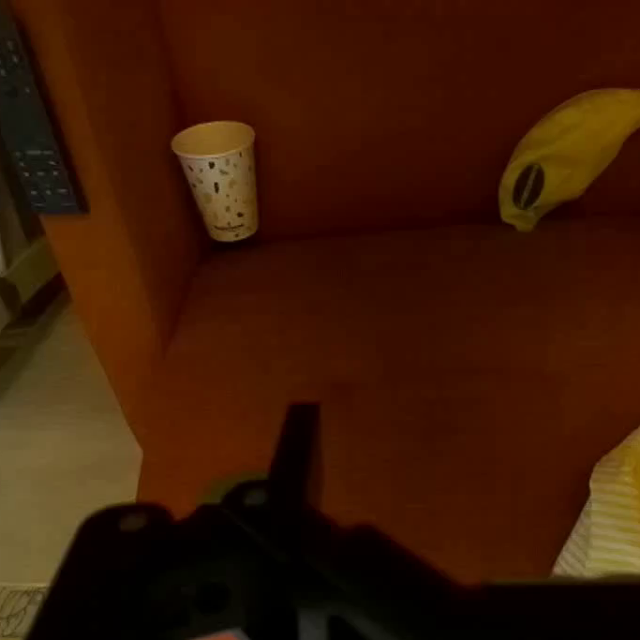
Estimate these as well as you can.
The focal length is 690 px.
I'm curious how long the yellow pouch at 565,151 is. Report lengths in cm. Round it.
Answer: ~19 cm
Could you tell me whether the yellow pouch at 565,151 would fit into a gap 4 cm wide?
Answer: no
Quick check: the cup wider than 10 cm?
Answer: no
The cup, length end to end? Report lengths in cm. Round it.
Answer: ~13 cm
